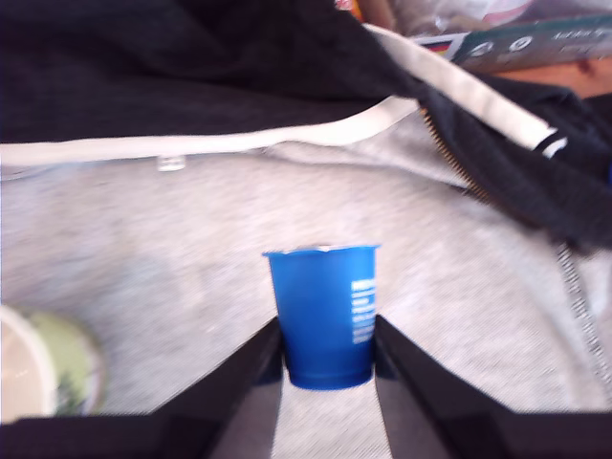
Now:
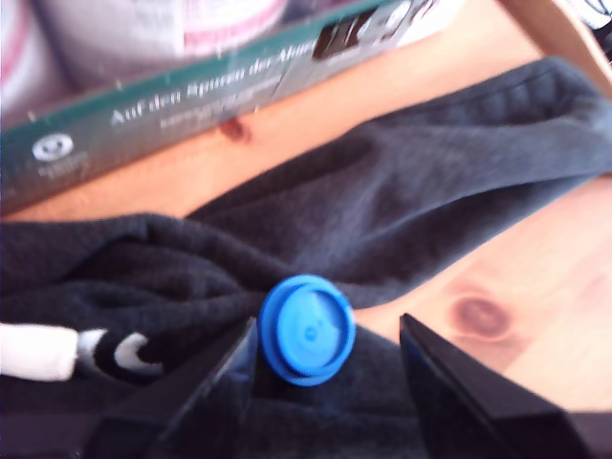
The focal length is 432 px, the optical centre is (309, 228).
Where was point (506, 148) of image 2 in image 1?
out of view
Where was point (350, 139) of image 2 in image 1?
out of view
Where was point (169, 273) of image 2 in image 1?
[574, 121]
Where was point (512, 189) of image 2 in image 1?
out of view
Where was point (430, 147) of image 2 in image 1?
out of view
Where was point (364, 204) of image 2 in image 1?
out of view
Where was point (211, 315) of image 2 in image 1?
[592, 148]
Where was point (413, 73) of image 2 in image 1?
out of view
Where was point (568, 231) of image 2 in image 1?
out of view
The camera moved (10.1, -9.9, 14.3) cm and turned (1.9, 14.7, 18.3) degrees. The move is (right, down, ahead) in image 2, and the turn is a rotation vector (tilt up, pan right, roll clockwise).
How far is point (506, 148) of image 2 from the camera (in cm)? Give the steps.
In image 1: out of view, so can't triangulate
Estimated depth ≈ 19.0 cm
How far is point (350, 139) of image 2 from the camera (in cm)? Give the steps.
In image 1: out of view, so can't triangulate
Estimated depth ≈ 17.4 cm
